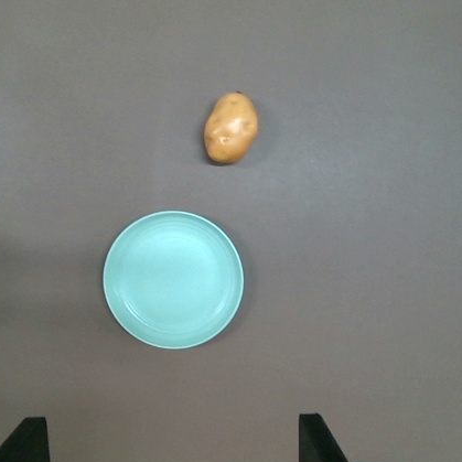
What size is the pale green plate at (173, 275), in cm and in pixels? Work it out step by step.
Actual span ≈ 19.7 cm
Opposite edges: (104, 279), (243, 279)
Apparent span = 243 - 104 = 139 px
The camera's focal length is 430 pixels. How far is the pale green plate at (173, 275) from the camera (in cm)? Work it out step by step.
Distance = focal length · actual span / apparent span = 430 · 19.7 / 139 = 60.9 cm
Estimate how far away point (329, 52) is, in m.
0.580
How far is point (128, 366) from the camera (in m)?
0.647
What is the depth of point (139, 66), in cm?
58.5
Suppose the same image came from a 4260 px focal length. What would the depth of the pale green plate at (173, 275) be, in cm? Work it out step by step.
Distance = focal length · actual span / apparent span = 4260 · 19.7 / 139 = 603.8 cm
